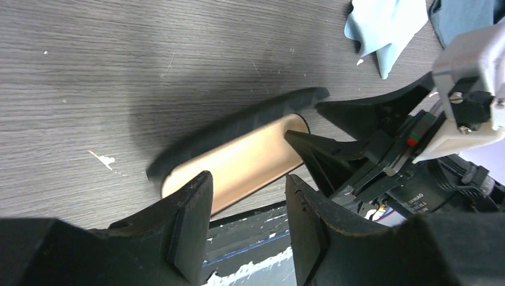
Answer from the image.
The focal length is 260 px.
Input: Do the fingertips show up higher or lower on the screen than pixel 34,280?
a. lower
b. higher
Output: b
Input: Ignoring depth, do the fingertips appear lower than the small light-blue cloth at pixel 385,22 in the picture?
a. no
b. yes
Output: b
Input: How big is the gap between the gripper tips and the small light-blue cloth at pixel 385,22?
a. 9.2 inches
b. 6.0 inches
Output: a
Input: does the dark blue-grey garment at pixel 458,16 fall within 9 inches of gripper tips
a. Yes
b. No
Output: b
